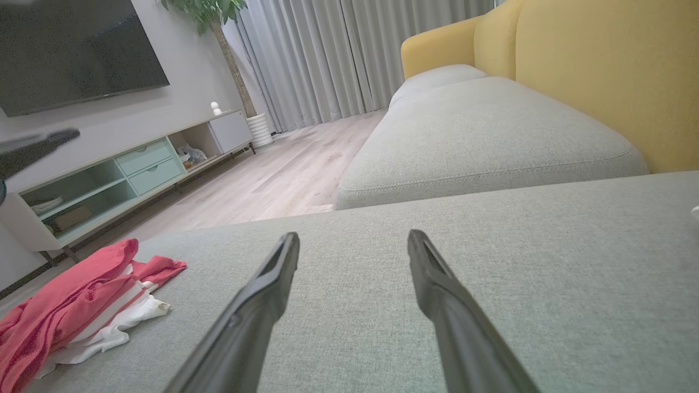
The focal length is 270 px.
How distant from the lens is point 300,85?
346.6 centimetres

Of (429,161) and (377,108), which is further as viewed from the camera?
(377,108)

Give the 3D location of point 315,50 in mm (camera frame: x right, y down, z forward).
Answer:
(-417, -2029, 3223)

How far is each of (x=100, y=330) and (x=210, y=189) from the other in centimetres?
214.8

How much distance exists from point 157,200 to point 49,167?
2.416 feet

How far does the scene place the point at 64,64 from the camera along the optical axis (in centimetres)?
163.6

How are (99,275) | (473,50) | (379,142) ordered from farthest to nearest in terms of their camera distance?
(473,50) → (379,142) → (99,275)

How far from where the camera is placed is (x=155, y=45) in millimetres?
2302

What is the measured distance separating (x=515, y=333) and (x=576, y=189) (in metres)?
0.222

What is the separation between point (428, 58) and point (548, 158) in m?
2.288

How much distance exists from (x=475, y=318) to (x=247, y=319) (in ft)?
0.199

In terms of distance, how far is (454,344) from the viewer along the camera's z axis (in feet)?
0.230

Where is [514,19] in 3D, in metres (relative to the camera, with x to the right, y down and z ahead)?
(0.724, -0.877, 1.147)

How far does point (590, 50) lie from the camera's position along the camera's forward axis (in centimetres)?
58.1

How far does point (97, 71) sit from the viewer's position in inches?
71.50

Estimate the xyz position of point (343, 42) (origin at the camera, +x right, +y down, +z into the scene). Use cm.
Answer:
(-7.2, -204.9, 311.0)

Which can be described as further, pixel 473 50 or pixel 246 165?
pixel 246 165

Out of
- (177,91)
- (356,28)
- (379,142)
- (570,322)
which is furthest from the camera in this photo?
(356,28)

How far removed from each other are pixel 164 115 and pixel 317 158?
1482 mm

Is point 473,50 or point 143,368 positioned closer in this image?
point 143,368

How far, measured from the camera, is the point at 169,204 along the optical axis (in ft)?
6.860

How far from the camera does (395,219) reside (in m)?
0.315

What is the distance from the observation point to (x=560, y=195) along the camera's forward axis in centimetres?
28.2
